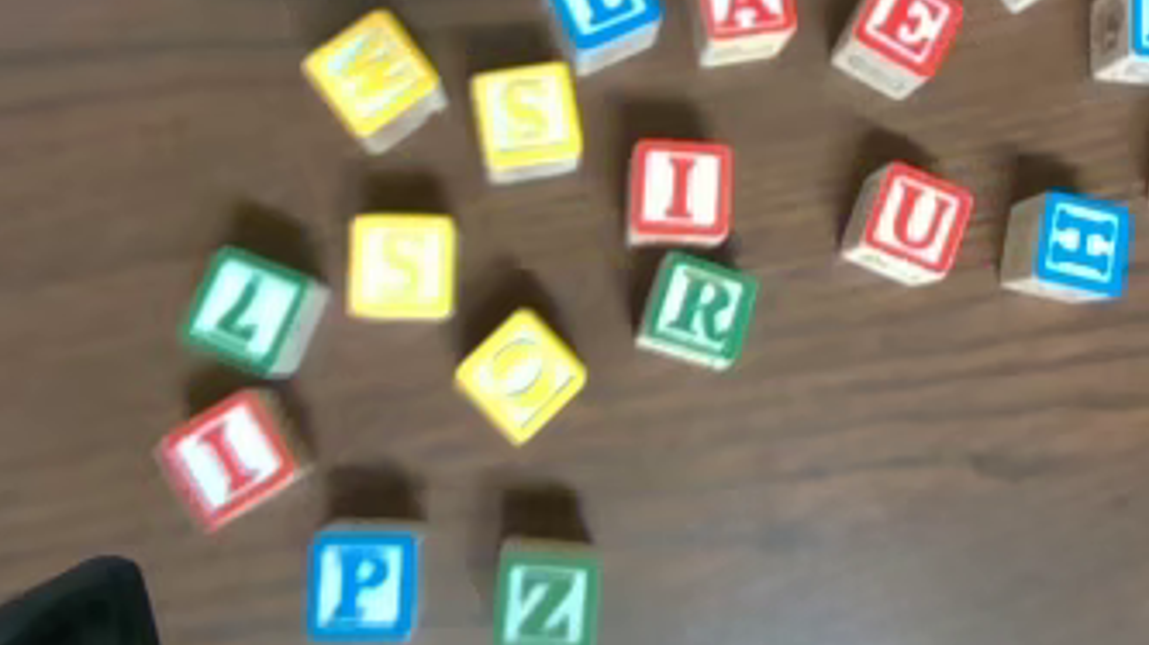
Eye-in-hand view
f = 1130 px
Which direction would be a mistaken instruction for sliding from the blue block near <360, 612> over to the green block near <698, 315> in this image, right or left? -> Left.
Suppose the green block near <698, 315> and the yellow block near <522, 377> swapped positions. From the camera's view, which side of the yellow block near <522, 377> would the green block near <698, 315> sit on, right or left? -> Left.
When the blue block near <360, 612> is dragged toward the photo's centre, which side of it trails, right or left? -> Left.
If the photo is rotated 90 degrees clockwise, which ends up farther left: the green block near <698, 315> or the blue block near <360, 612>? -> The blue block.
